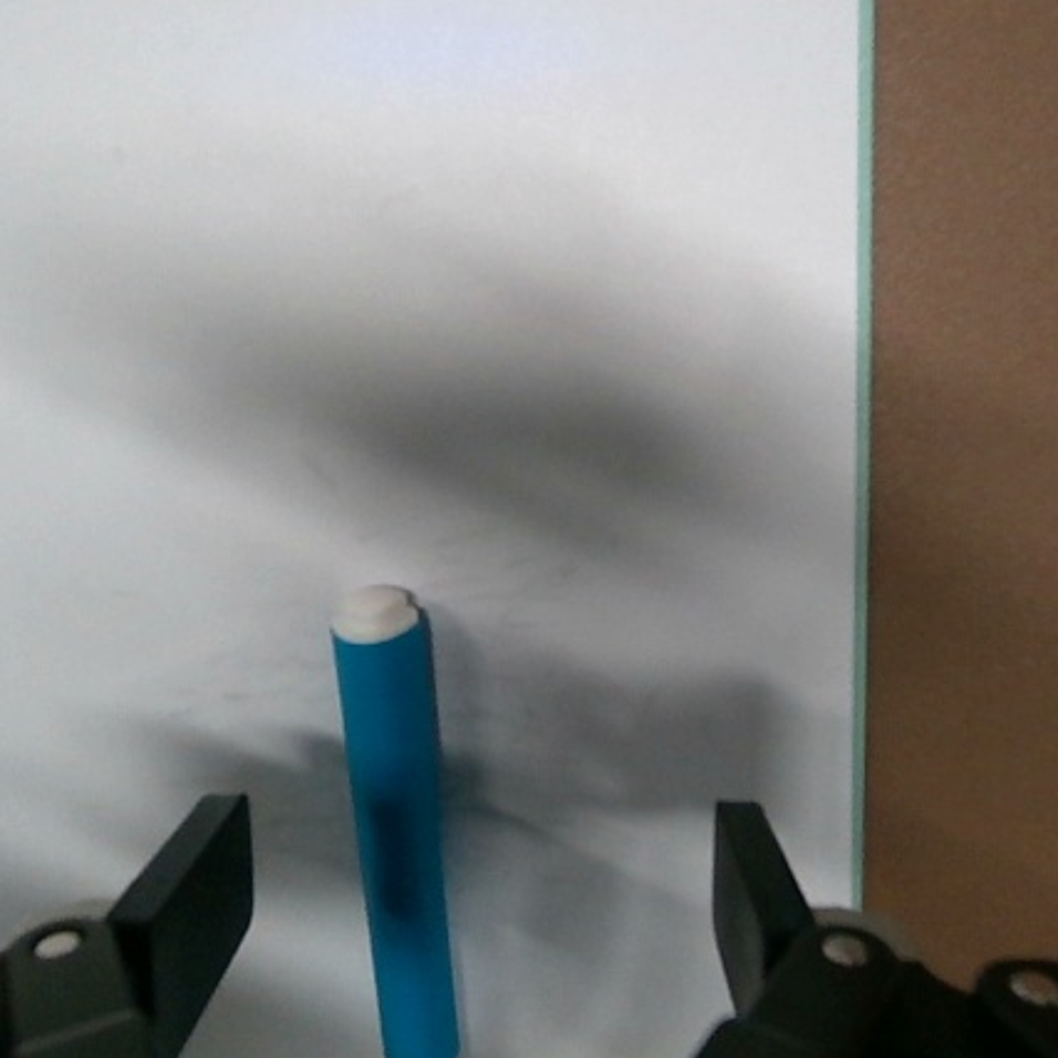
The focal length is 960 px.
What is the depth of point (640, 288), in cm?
16.5
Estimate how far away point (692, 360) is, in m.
0.168
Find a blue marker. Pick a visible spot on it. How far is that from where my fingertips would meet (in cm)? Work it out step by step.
Where the fingertips would meet: at (490, 838), depth: about 16.4 cm
Blue marker: at (380, 628), depth: about 16.9 cm
Ahead = object depth - fingertip depth = 16.9 - 16.4 = 0.5 cm
Right of the fingertips: about -2.0 cm
Down from the fingertips: about -3.5 cm
Distance = sqrt(ahead^2 + right^2 + down^2) = sqrt(0.5^2 + (-2.0)^2 + (-3.5)^2) = 4.1 cm
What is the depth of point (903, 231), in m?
0.164
